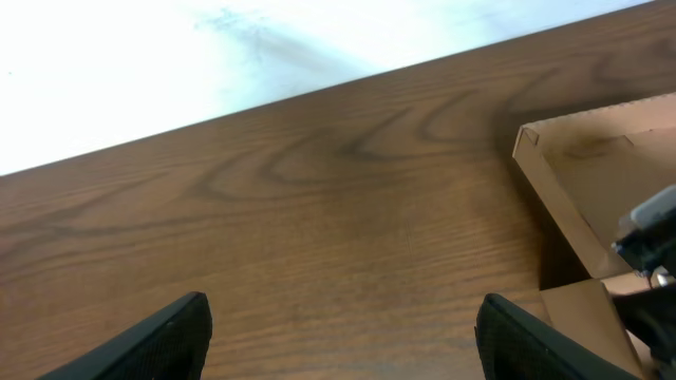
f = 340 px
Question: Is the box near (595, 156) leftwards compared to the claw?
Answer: nope

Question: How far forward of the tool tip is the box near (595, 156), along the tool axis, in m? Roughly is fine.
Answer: 0.23

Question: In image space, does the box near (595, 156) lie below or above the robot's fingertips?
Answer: above

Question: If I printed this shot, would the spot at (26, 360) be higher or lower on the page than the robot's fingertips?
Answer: lower

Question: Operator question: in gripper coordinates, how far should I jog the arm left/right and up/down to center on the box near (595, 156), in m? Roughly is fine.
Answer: right: 0.24, down: 0.04

